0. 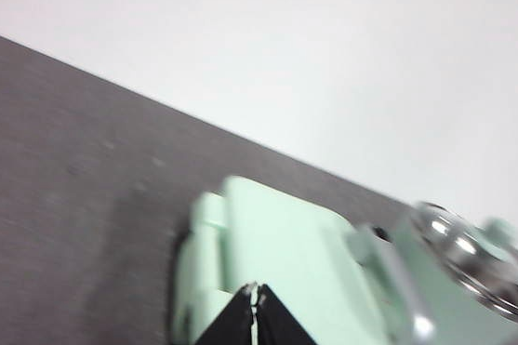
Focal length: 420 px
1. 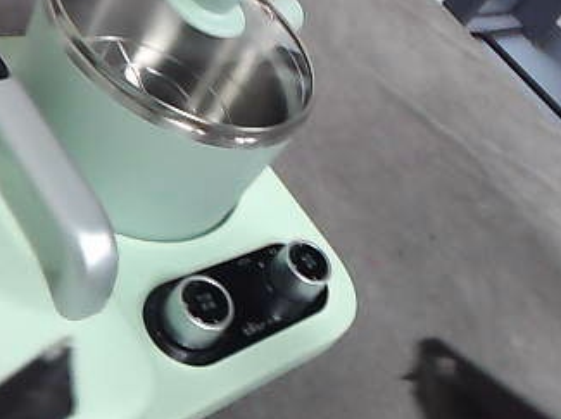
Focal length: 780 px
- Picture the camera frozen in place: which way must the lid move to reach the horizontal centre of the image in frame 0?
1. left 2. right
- 1. left
